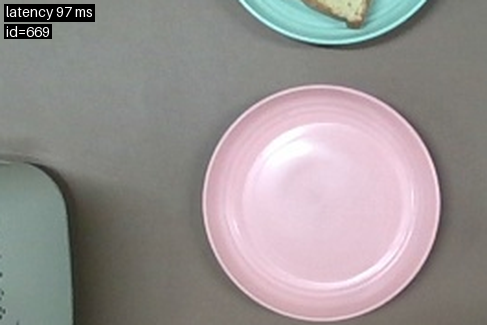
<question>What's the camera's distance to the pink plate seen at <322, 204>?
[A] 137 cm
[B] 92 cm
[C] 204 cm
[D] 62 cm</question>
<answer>[D] 62 cm</answer>
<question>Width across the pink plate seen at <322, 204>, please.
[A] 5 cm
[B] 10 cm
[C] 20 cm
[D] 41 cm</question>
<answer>[C] 20 cm</answer>
